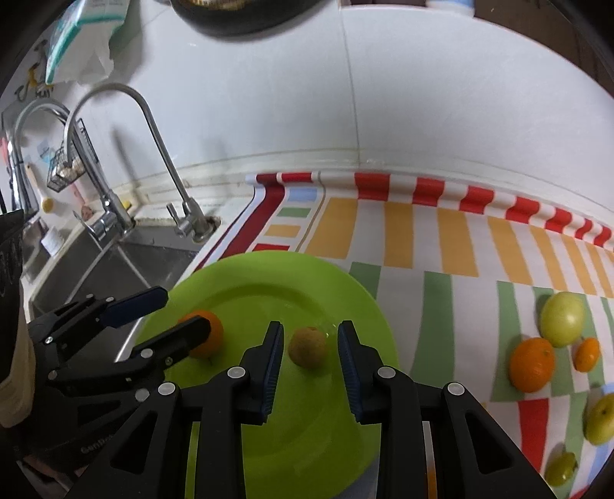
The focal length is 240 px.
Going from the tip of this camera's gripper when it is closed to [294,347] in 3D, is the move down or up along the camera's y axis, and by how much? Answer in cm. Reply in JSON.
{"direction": "down", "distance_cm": 1.9}

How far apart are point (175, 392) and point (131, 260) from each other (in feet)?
1.309

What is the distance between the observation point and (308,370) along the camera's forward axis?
0.498 feet

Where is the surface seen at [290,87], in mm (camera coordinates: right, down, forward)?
(-24, -211, 225)

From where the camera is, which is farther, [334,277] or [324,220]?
[324,220]

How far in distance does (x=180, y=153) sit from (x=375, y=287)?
0.389 m

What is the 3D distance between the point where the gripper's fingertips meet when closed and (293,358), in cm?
3.8

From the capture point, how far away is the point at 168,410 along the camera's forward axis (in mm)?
52

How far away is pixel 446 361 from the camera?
5.56 inches

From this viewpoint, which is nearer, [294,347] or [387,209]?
[294,347]

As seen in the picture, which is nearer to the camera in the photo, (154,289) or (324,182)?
(154,289)

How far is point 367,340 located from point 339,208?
0.183m

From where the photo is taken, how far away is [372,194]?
0.934 ft

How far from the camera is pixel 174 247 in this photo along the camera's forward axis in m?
0.327

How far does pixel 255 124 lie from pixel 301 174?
0.099m

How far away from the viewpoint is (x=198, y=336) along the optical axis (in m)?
0.130

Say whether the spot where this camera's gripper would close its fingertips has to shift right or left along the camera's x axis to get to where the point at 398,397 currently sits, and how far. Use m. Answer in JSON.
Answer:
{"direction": "right", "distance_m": 0.025}

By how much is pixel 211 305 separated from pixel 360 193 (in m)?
0.219

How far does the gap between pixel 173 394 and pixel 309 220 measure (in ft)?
0.797

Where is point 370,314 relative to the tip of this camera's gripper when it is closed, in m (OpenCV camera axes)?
(0.041, -0.001, 0.032)

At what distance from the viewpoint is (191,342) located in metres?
0.125

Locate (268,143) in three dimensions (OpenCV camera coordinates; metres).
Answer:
(-0.058, -0.167, 0.294)

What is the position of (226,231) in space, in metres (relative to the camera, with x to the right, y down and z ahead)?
(-0.110, -0.043, 0.296)

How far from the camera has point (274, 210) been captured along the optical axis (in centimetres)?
30.9

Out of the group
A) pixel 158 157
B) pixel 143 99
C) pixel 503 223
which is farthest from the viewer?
pixel 158 157

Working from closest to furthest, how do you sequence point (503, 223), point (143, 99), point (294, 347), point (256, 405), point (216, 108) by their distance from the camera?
1. point (256, 405)
2. point (294, 347)
3. point (143, 99)
4. point (503, 223)
5. point (216, 108)

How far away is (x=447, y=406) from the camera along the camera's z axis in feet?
0.175
